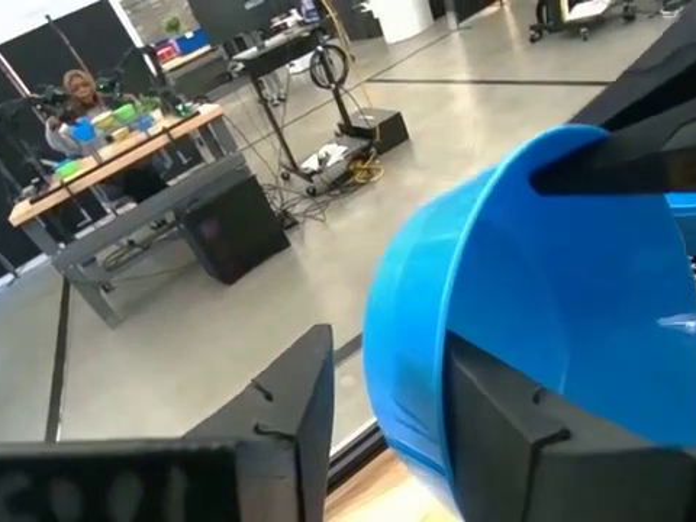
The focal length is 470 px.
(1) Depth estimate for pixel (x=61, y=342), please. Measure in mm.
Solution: 2839
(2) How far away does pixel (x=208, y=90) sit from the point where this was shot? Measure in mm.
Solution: 3539
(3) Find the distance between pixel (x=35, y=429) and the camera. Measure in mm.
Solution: 2197
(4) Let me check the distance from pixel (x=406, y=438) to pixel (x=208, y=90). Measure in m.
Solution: 3.834
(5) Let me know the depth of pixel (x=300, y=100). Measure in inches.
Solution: 165.9
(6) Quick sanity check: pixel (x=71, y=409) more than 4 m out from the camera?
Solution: Nope
